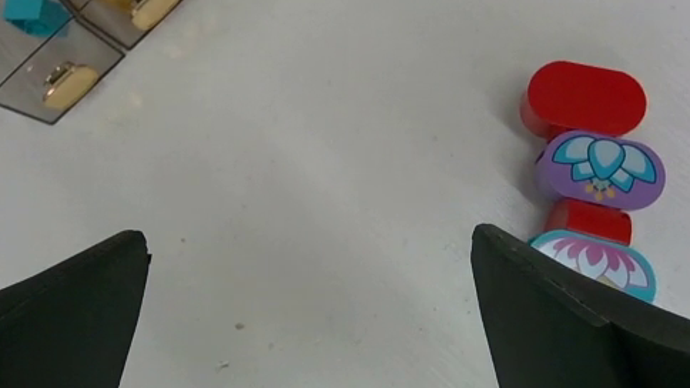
Input: Report the distance the legos @ column 599, row 170 lies ahead of the fingertips along the gripper's heading. Measure in centimetres.
Output: 11.1 cm
Input: Where's the legos @ column 599, row 170 relative to the claw, left or right?
Output: right
